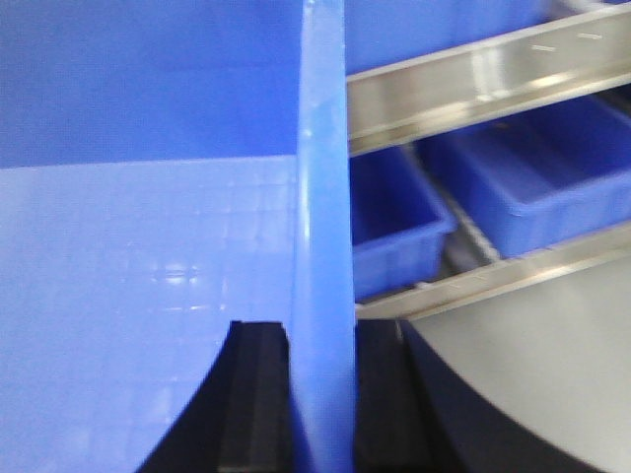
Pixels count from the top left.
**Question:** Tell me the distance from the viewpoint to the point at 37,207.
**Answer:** ~33.5 cm

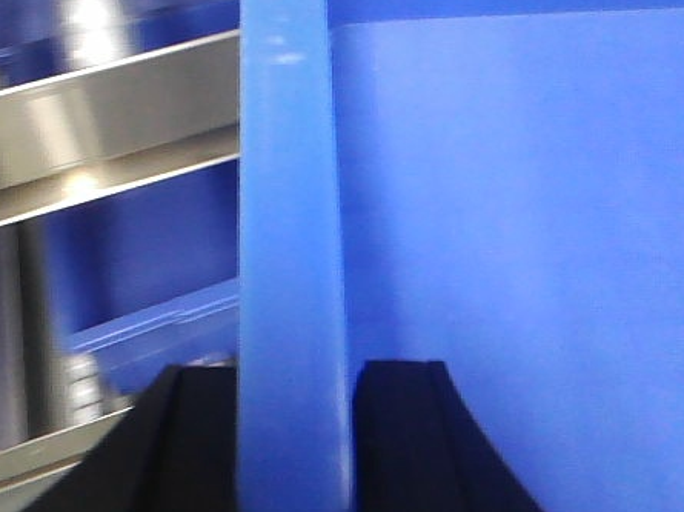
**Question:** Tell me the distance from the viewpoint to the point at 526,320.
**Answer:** ~28.5 cm

